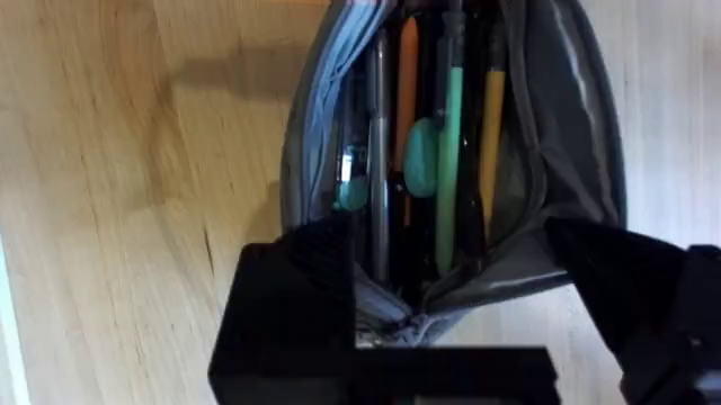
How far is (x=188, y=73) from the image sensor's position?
0.244m

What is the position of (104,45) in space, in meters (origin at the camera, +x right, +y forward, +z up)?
(-0.148, 0.240, 0.095)

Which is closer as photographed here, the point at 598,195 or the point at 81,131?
the point at 598,195

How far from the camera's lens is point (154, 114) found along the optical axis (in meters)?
0.247

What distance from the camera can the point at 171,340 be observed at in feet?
0.887

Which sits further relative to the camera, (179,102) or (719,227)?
(719,227)

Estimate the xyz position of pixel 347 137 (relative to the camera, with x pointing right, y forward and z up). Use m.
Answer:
(-0.005, 0.219, 0.037)

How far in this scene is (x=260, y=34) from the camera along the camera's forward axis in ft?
0.793

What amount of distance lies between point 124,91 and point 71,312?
0.480 ft

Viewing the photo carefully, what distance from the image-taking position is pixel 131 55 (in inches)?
9.51

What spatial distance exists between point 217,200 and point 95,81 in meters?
0.099

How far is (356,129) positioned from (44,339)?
9.68 inches

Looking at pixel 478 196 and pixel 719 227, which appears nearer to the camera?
pixel 478 196

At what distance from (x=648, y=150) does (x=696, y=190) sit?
0.044 meters

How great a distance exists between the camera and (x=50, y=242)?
0.258 metres

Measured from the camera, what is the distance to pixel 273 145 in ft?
0.827

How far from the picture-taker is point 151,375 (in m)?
0.274
